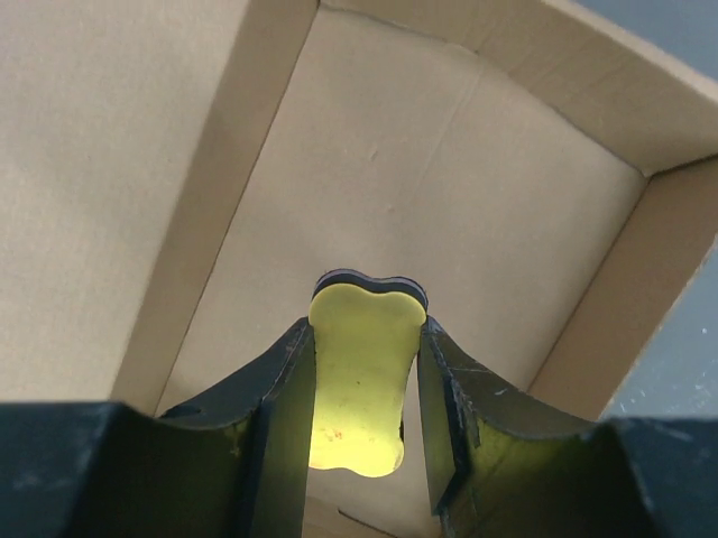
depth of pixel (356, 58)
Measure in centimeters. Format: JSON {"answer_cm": 20.5}
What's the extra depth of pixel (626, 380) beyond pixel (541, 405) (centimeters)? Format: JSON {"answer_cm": 9.6}
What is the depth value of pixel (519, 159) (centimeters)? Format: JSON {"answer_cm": 21.0}
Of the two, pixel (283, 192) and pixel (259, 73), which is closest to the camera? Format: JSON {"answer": "pixel (259, 73)"}
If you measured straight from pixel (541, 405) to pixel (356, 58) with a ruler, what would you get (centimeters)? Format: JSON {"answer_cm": 18.1}
